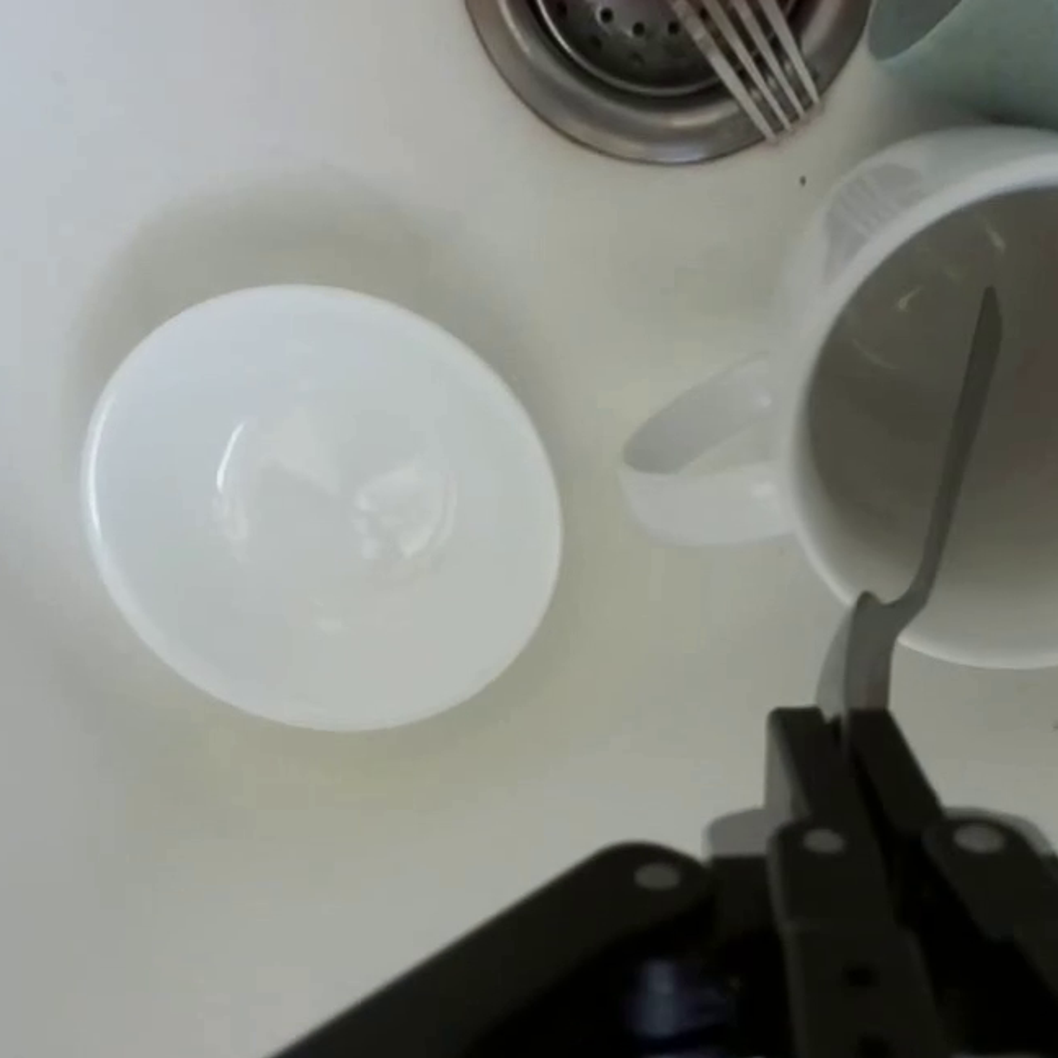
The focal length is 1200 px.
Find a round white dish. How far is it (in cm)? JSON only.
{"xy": [320, 484], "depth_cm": 36.5}
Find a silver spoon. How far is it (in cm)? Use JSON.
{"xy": [864, 642], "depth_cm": 17.7}
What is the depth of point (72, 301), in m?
0.349
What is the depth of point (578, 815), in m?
0.398
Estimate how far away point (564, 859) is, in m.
0.113
